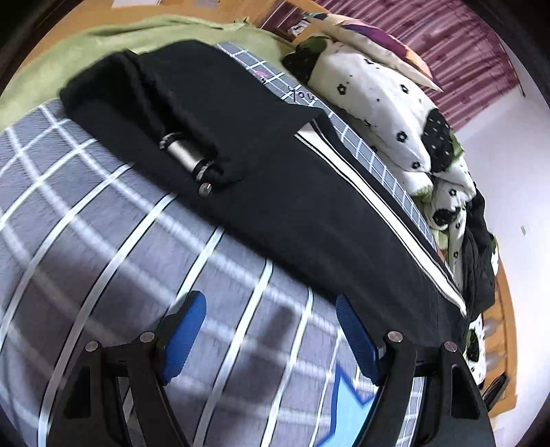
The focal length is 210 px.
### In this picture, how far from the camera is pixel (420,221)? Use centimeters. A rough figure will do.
45 cm

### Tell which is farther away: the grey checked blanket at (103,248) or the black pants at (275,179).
the black pants

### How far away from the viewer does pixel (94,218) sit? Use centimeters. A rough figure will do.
9 cm

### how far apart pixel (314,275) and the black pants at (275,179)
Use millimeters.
85 mm

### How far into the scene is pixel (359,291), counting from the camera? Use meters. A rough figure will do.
0.18 m

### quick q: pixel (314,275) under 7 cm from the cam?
no

